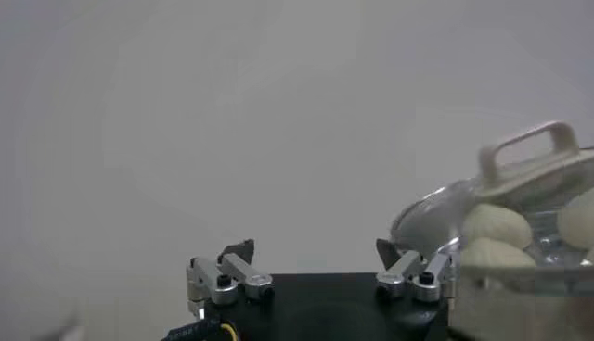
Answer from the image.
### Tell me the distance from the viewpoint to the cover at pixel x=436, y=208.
Looks like 39.3cm.

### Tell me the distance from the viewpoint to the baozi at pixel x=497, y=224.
Looks like 33.9cm.

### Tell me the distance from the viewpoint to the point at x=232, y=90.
Looks like 57.0cm.

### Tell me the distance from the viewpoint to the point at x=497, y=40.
Looks like 60.5cm.

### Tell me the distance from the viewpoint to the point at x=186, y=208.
Looks like 57.1cm.

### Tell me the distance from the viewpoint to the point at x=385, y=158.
Looks like 59.3cm.

